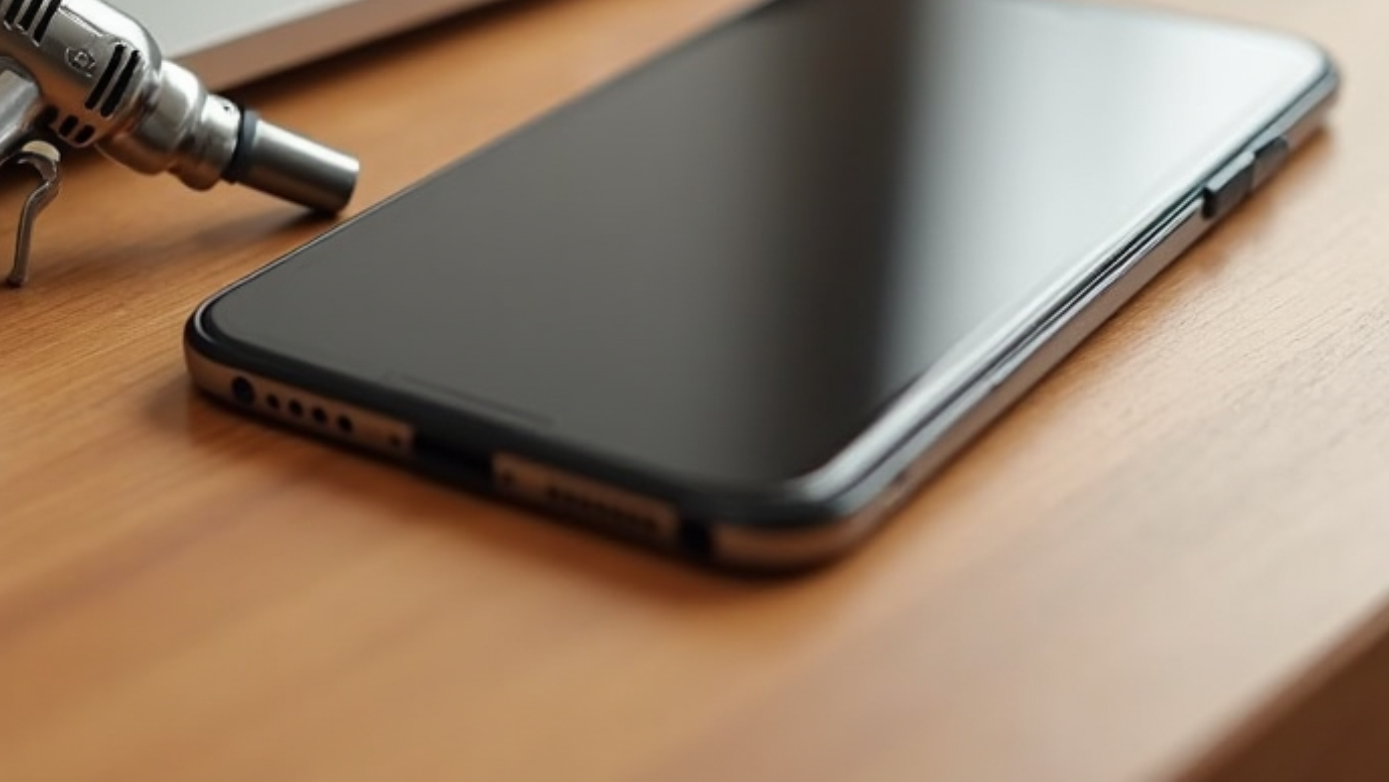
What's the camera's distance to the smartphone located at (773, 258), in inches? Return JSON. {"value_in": 15.3}
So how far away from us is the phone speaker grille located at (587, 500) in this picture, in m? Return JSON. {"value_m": 0.353}
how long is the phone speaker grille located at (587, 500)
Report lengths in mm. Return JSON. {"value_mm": 19}
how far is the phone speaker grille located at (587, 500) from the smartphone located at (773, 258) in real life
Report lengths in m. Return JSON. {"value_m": 0.046}
